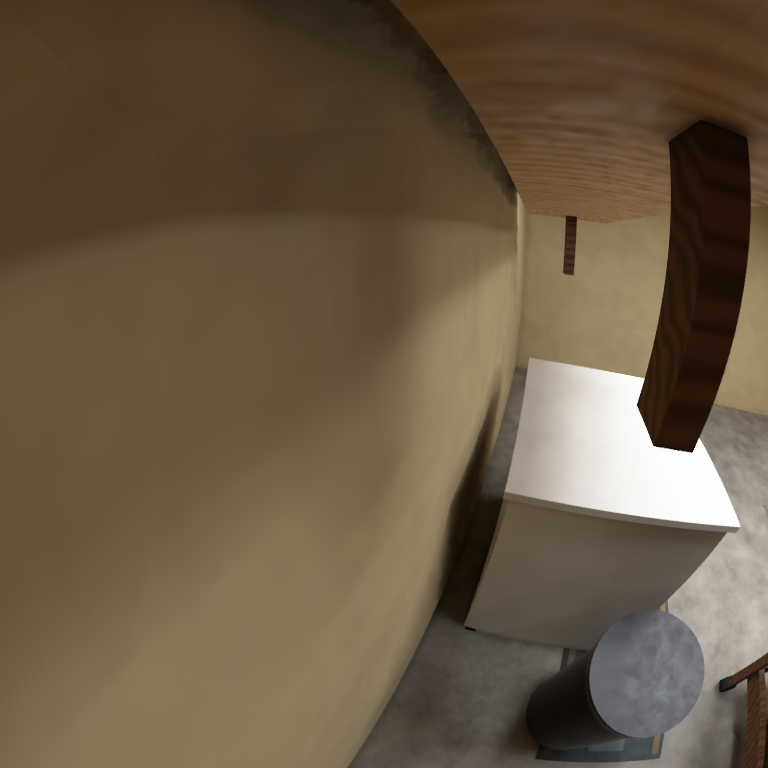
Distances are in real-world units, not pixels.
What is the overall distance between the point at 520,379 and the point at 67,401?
165.96 inches

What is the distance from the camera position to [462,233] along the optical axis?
59.0cm

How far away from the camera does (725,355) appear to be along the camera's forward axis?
20.0 centimetres

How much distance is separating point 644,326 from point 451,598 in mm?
3865

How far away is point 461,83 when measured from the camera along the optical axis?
0.665ft

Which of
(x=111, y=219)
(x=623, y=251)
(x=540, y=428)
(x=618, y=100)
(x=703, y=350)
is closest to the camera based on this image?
(x=111, y=219)

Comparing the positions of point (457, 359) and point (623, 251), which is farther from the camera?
point (623, 251)

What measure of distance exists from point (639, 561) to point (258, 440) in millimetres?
1226

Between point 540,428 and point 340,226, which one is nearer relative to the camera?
point 340,226

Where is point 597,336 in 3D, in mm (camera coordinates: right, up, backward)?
(2733, 608, -3545)

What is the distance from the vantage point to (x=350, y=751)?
634 millimetres

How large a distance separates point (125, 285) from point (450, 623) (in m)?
1.871

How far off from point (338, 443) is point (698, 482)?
1.239 metres

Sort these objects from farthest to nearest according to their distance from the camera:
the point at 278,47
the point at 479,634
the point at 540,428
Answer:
the point at 479,634 > the point at 540,428 > the point at 278,47

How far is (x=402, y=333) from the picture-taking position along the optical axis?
39.1 cm

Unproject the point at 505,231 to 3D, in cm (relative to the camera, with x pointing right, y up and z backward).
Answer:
(55.1, 69.1, -130.3)

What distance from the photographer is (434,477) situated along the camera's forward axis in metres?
0.694

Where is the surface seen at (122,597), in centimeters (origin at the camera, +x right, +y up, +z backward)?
(-13.8, -11.3, -10.7)

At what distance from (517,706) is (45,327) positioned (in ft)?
6.124

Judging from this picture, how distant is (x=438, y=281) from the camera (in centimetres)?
49.0

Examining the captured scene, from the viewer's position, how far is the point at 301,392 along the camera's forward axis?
235 mm

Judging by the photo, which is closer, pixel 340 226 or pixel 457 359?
pixel 340 226

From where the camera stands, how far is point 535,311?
3813mm
